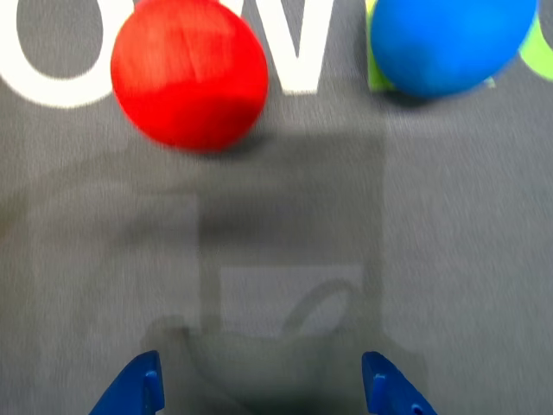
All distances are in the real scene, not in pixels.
As the crow flies, the spot at pixel (39, 337) to the spot at pixel (169, 158) is 0.07 m.
As the crow flies, the spot at pixel (79, 150) to the spot at pixel (215, 213) is 0.04 m.
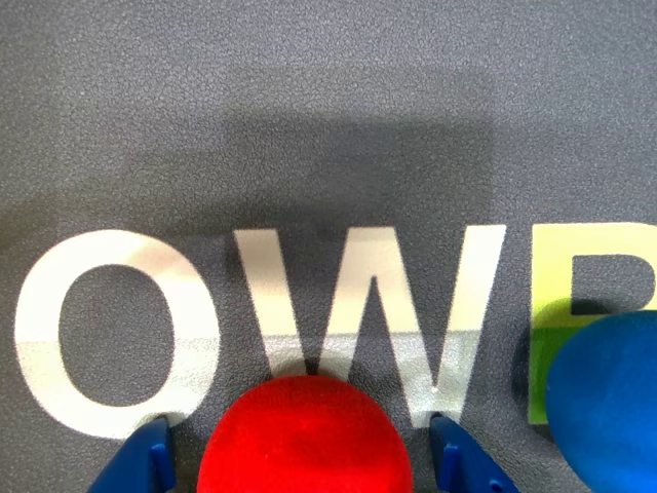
As the crow flies, the grey mat located at (330, 123) to the blue ball located at (606, 395) is 0.06 m.
As the crow flies, the spot at pixel (302, 346) to the spot at pixel (535, 405) is 0.05 m.
